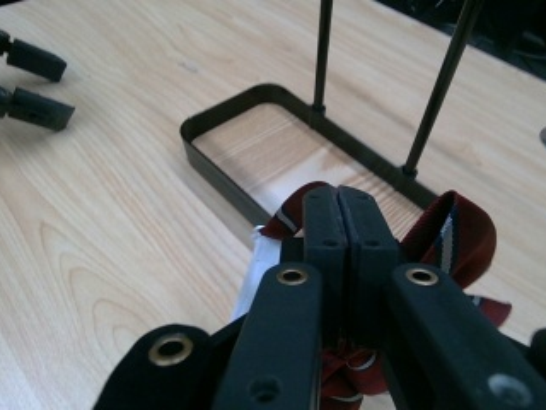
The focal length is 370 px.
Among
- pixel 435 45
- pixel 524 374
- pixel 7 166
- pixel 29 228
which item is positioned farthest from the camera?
pixel 435 45

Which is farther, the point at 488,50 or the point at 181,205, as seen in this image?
the point at 488,50

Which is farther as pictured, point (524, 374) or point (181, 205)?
point (181, 205)

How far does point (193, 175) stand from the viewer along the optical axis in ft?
0.951

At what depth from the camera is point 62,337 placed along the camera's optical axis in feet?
0.710

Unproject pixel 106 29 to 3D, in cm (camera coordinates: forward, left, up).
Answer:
(42.0, 18.1, 19.2)

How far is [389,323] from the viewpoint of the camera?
0.075 meters

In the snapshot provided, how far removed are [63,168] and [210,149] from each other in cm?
11.1

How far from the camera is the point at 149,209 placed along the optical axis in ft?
0.887

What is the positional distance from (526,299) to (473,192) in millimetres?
90

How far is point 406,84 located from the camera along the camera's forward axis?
14.44 inches

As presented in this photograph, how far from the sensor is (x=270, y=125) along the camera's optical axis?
12.29 inches

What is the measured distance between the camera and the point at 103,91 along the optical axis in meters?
0.353

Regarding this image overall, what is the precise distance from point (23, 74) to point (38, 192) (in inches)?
6.18

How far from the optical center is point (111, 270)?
0.792ft

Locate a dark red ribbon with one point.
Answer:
[458, 233]

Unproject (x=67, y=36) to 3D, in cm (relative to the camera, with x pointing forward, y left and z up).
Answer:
(41.0, 21.7, 17.8)

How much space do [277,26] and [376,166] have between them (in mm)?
246
